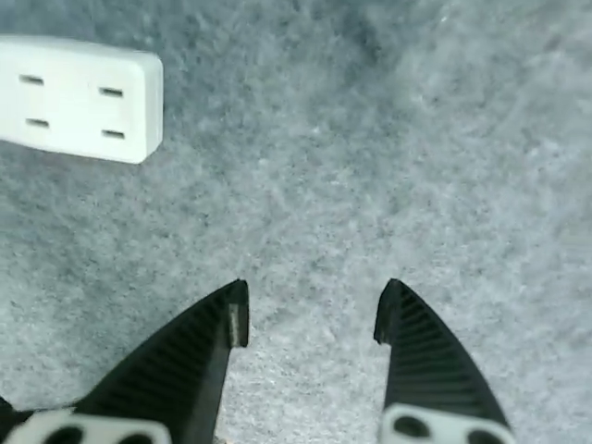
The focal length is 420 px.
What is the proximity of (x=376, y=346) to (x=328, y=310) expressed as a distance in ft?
0.099

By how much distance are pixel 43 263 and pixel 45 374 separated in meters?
0.066

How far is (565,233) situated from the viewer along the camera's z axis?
16.0 cm

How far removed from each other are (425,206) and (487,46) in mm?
56

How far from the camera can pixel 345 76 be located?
0.136 metres

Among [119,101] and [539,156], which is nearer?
[119,101]

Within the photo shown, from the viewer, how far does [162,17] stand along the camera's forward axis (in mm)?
130

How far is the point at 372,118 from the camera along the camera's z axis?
142 mm

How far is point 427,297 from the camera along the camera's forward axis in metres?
0.176

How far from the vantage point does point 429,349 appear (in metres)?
0.095

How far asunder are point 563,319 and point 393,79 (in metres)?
0.129

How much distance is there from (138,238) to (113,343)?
6.0 centimetres

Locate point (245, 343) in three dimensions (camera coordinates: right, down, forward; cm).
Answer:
(-1.3, 3.6, 12.1)

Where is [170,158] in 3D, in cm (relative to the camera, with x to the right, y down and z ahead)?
(-4.3, -2.1, 15.1)

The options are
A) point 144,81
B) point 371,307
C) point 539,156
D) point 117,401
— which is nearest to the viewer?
point 117,401

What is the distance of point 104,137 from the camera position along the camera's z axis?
0.126 m

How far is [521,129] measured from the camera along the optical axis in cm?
14.2

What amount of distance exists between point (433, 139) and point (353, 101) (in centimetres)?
3.1

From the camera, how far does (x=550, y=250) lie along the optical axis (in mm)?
164

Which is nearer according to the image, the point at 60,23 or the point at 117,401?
the point at 117,401

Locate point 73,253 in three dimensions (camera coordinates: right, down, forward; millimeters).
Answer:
(-88, 14, 171)

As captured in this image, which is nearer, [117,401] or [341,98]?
[117,401]

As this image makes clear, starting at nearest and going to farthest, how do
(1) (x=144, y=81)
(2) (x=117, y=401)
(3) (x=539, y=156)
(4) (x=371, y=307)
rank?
(2) (x=117, y=401), (1) (x=144, y=81), (3) (x=539, y=156), (4) (x=371, y=307)
